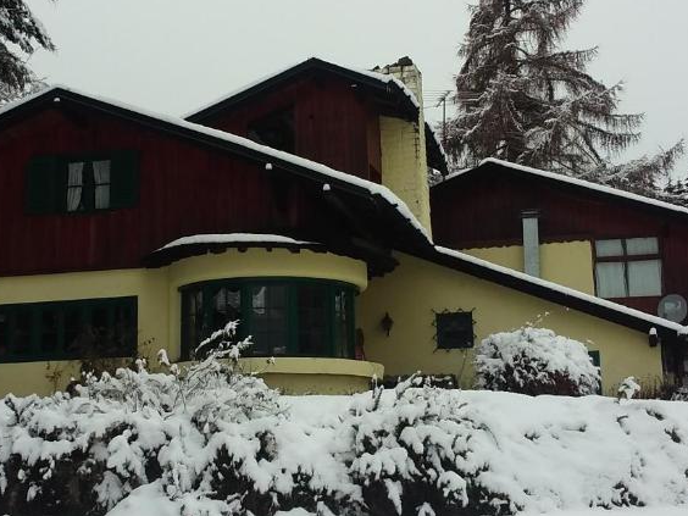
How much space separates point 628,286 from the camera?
24908 mm

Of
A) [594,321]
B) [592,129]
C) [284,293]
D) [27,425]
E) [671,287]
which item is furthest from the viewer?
[592,129]

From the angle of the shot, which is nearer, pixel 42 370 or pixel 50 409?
pixel 50 409

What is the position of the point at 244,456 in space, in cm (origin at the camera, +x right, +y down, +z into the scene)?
(-109, 217, 1075)

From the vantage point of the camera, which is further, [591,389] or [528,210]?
[528,210]

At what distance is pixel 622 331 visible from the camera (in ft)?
65.7

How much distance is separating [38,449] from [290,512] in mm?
2940

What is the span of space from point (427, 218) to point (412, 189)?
31.5 inches

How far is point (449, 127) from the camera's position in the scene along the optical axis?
40.3 meters

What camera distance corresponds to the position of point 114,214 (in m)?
17.9

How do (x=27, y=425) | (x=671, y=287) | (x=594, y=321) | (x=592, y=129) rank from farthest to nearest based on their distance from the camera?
(x=592, y=129)
(x=671, y=287)
(x=594, y=321)
(x=27, y=425)

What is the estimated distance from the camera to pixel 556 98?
4097 cm

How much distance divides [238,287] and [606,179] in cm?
2590

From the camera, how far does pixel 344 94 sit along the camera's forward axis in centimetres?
2103

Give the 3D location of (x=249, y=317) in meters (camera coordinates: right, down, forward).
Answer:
(-1.61, 1.01, 16.62)

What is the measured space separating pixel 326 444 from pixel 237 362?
366cm

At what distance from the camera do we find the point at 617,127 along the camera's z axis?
39875 millimetres

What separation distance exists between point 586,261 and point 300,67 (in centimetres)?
914

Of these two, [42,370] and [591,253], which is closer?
[42,370]

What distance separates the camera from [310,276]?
16849mm

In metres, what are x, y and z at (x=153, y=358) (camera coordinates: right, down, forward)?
(-3.33, 1.75, 16.94)

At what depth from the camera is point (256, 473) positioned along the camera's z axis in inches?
420

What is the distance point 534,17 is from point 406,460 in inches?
1301
